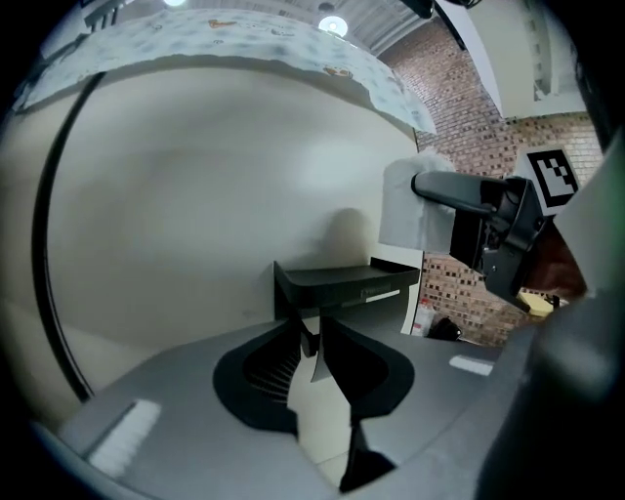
[request] Depth reading at the point at (284, 218) (inches)?
[reply] 8.0 in
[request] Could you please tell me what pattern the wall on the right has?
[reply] A brick pattern.
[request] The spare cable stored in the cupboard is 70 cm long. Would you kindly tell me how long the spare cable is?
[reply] The spare cable is 70 cm long.
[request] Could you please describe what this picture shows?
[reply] A wide-angle view past dark gripper jaws shows a pale upright panel with a small black shelf, while another dark gripper on the right holds something white, with a brick-patterned wall behind.
